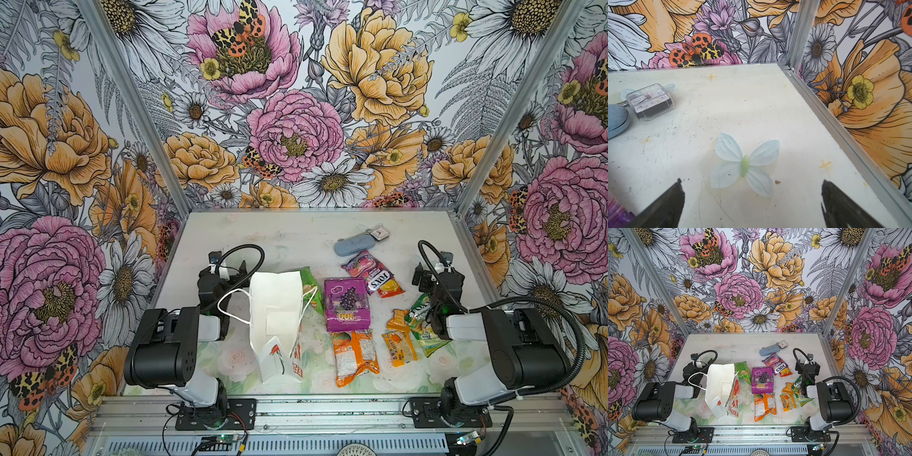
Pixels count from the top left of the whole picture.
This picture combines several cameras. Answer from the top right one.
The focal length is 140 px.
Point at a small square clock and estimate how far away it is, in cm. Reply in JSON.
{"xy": [650, 102], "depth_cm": 24.5}
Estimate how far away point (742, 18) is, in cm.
38.1
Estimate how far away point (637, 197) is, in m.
0.169
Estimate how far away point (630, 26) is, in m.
0.330
